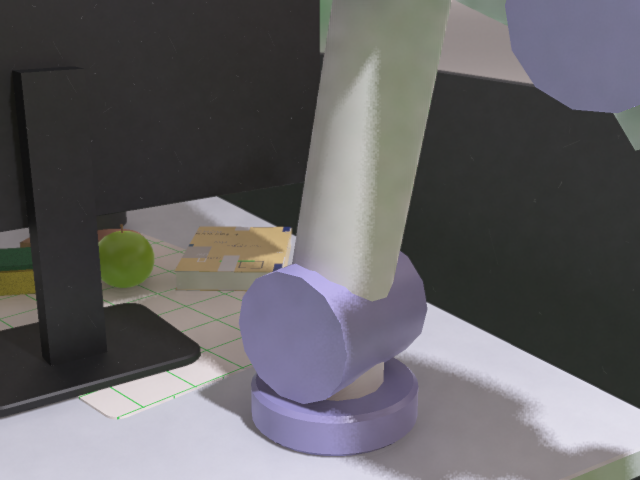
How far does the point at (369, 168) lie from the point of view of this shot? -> 62.4 centimetres
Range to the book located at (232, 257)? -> 106.8 centimetres
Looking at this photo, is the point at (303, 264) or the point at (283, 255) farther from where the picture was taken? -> The point at (283, 255)
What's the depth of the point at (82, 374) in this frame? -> 79.4 centimetres
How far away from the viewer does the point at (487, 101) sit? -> 109.7 centimetres
